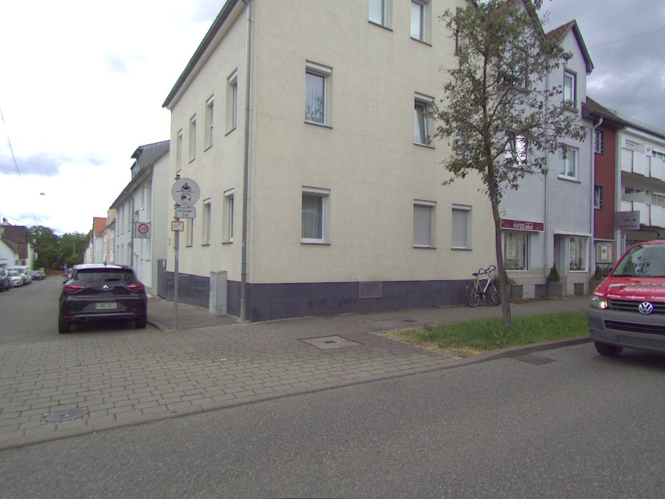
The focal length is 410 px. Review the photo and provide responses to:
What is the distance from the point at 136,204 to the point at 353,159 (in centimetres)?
1851

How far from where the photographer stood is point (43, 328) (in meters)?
8.30

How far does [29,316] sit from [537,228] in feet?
56.5

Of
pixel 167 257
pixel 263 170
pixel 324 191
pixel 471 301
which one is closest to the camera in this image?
pixel 263 170

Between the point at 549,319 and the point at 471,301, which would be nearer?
the point at 549,319

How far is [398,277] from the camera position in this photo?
1176 centimetres

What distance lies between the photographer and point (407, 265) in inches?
471

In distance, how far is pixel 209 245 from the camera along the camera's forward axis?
11.8 meters

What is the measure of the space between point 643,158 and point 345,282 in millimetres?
23560

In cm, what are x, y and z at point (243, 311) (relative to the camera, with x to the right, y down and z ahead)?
(-207, 138, 943)

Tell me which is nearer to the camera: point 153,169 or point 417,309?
point 417,309

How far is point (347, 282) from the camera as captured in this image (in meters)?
10.8

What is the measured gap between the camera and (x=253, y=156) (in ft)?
30.5

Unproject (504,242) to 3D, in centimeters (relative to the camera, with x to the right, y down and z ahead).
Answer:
(632, -24, 1551)

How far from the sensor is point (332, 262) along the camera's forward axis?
1049cm

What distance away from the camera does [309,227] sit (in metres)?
10.8

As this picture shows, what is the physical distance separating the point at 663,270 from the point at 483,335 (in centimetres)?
293

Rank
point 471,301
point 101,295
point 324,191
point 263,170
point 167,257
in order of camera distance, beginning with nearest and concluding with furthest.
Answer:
point 101,295
point 263,170
point 324,191
point 471,301
point 167,257

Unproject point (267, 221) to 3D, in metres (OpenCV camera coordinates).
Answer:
(-1.51, -0.62, 9.46)

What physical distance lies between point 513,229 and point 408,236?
5743 mm

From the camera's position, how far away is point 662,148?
96.1ft

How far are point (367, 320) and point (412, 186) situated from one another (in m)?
4.60
